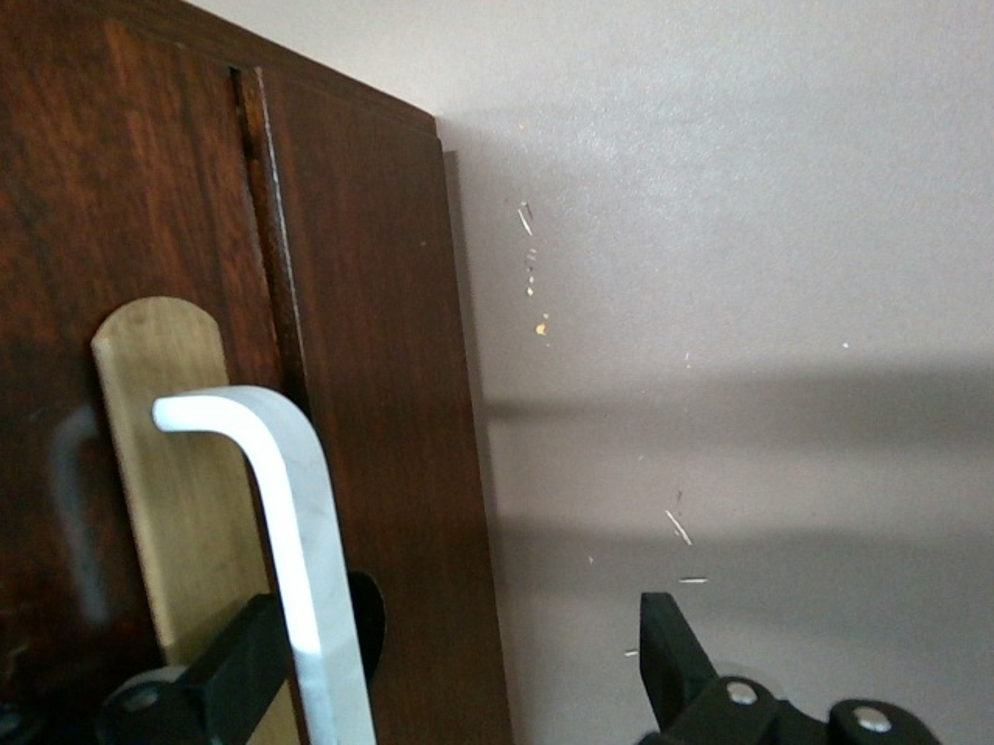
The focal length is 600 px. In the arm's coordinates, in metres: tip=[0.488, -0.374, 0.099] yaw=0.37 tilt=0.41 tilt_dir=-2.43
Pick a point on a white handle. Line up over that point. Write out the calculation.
White handle: pixel (274, 433)
Going straight down, the gripper lands at: (572, 469)
Error right in the picture ≈ -0.018 m
Error up in the picture ≈ 0.062 m
Picture right, in the arm's axes = (cos(yaw), sin(yaw)) = (cos(0.37), sin(0.37)) = (0.932, 0.362)
Picture up, in the arm's axes = (-sin(yaw), cos(yaw)) = (-0.362, 0.932)
Move = error right × picture right + error up × picture up = -0.018 × (0.932, 0.362) + 0.062 × (-0.362, 0.932) = (-0.039, 0.051) m
New position = tip + move = (0.488, -0.374) + (-0.039, 0.051) = (0.449, -0.323) m
Length of the move = √((-0.039)² + 0.051²) = 0.064 m
Lined up before moving (within 0.02 m)? 0.064 ≥ 0.02, so no
